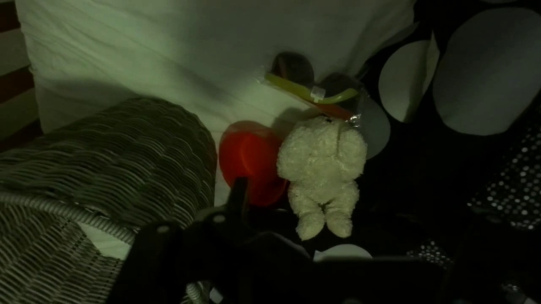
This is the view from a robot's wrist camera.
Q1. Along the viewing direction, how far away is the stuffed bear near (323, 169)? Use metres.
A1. The camera is 0.411 m from the stuffed bear near (323, 169).

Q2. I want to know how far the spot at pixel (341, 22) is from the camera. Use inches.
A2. It's 15.5 in away.

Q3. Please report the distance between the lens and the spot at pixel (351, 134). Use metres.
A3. About 0.387 m.

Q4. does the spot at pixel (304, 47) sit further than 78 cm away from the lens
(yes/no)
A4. no

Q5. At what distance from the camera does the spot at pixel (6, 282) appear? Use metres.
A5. Roughly 0.376 m from the viewpoint.

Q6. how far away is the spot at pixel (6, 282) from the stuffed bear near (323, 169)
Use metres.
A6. Just about 0.414 m.

